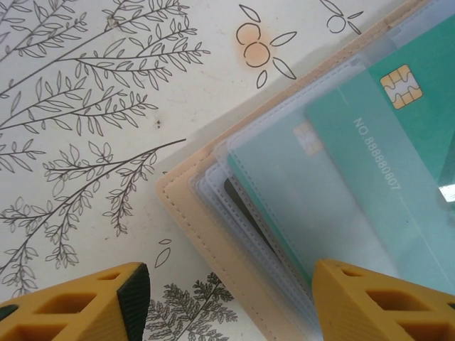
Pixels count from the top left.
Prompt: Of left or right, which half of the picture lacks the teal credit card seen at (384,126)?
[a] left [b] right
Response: [a] left

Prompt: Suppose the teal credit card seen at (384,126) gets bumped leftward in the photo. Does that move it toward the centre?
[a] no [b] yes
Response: [b] yes

